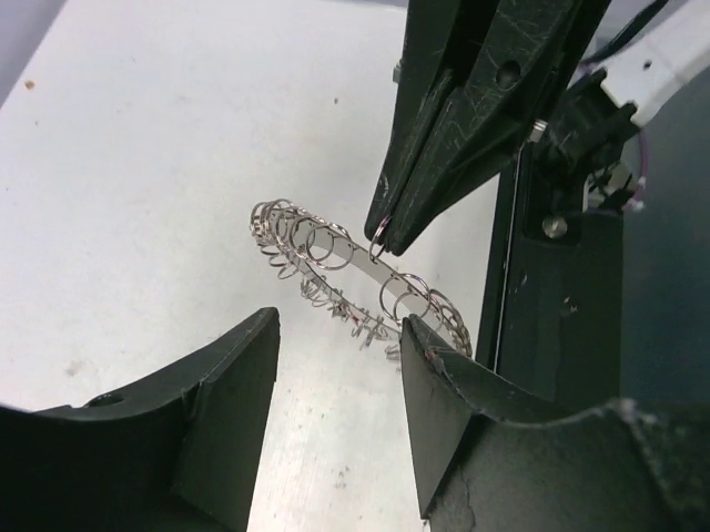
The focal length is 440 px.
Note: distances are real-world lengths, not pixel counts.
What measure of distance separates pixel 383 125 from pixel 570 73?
17.28 inches

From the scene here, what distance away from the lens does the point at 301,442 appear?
18.24 inches

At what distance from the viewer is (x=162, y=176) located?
0.57 meters

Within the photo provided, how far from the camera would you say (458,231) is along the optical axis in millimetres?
544

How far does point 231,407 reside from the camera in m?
0.10

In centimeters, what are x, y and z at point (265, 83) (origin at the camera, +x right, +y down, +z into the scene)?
(-12.5, -26.8, 62.1)

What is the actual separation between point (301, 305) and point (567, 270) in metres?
0.32

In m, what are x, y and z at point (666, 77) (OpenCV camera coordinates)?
(0.279, -0.173, 0.384)

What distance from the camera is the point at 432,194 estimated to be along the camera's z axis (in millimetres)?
175

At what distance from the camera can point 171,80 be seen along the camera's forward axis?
62.5 centimetres

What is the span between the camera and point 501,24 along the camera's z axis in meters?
0.14

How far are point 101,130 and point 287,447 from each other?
0.49 m

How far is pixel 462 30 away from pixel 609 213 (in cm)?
48.6

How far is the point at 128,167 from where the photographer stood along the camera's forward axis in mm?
576

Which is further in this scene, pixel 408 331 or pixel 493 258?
pixel 493 258

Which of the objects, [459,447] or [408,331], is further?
[408,331]

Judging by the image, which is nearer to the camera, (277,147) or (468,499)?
(468,499)
